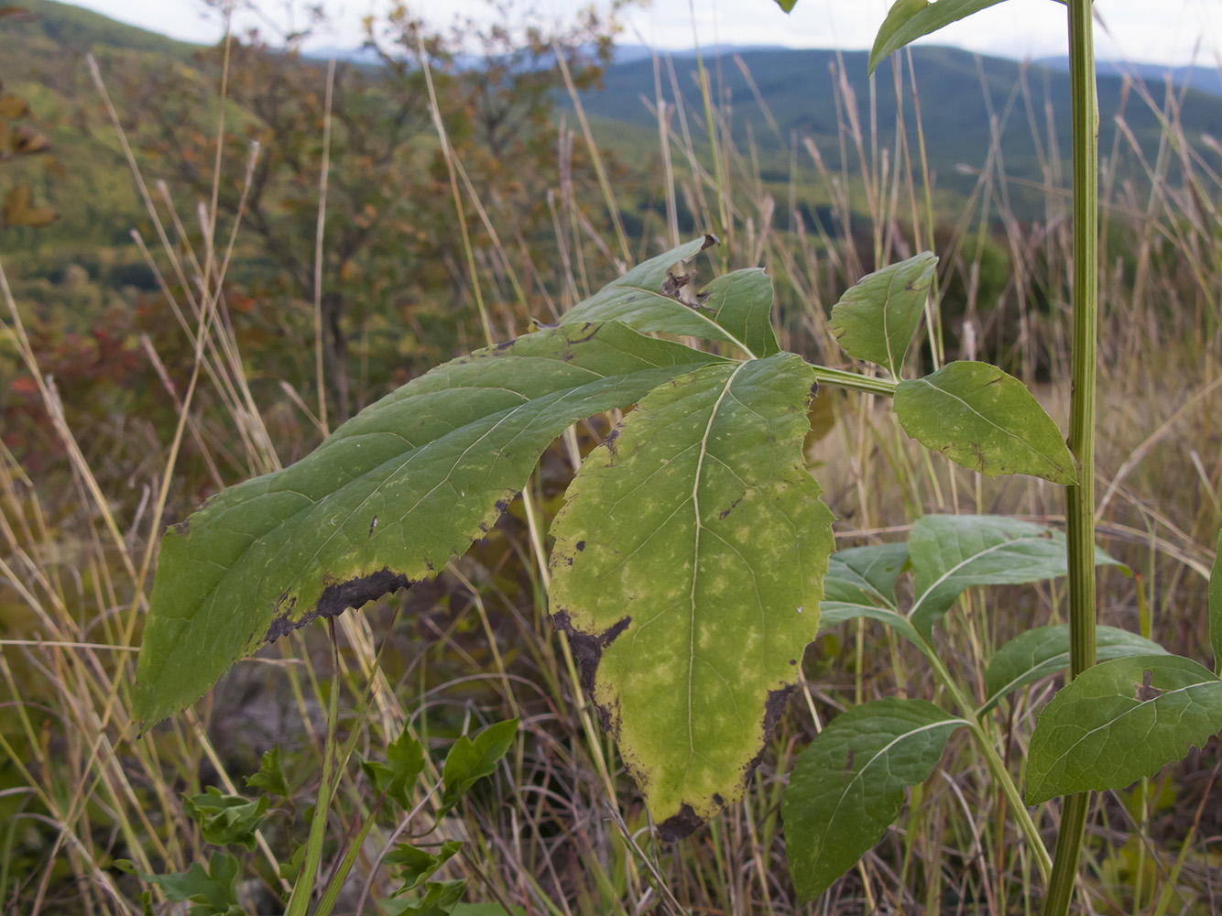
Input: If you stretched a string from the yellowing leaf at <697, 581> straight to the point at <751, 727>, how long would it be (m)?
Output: Roughly 0.03 m.
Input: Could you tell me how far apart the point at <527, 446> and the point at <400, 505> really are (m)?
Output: It's about 0.03 m.
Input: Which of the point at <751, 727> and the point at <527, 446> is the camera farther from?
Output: The point at <527, 446>.
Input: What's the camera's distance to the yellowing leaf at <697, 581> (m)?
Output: About 0.22 m from the camera.
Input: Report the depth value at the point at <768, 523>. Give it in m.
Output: About 0.23 m.
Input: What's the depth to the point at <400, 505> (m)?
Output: Roughly 0.25 m from the viewpoint.
